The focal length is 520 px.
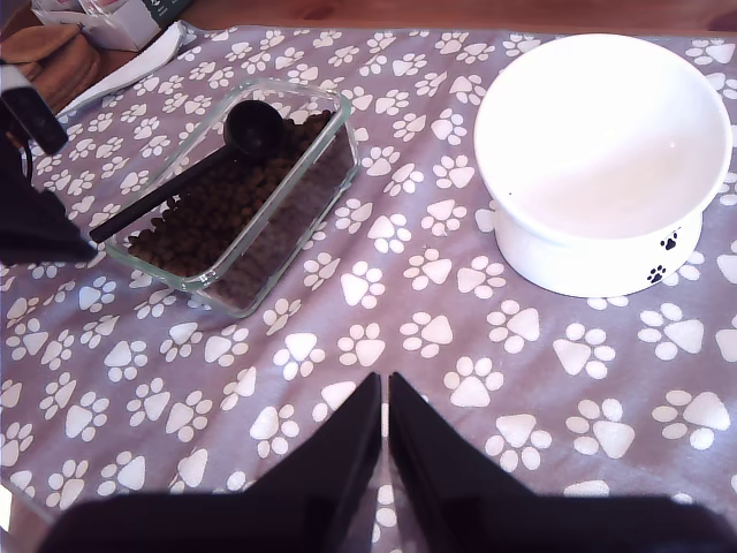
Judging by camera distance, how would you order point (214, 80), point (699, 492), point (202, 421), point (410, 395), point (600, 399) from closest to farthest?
point (410, 395) → point (699, 492) → point (600, 399) → point (202, 421) → point (214, 80)

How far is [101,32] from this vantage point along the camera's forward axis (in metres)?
0.68

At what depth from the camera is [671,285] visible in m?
0.30

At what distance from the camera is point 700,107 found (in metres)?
0.28

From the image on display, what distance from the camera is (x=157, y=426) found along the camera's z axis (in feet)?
1.13

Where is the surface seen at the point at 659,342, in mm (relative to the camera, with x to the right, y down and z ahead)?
(152, 34, 281)

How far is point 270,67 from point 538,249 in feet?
1.29

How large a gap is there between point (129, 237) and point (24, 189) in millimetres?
71

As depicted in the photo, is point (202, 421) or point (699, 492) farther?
point (202, 421)

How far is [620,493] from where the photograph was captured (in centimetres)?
24.7

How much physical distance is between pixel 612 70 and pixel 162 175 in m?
0.32

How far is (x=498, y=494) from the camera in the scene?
0.08 m

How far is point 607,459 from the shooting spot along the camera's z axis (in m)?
0.26

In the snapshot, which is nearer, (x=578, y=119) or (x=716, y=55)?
(x=578, y=119)

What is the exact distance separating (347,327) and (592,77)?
0.691ft

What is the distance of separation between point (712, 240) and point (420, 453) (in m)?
0.29

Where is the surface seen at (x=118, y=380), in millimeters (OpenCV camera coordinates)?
(-185, 72, 374)

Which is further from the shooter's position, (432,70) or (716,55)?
(432,70)

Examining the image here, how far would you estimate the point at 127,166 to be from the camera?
1.734 feet

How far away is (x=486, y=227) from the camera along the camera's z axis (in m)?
0.36

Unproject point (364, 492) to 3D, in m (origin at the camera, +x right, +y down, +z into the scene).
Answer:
(-0.002, 0.039, 0.097)

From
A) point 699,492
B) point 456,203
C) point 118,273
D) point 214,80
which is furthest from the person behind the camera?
point 214,80

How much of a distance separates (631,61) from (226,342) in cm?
30.8
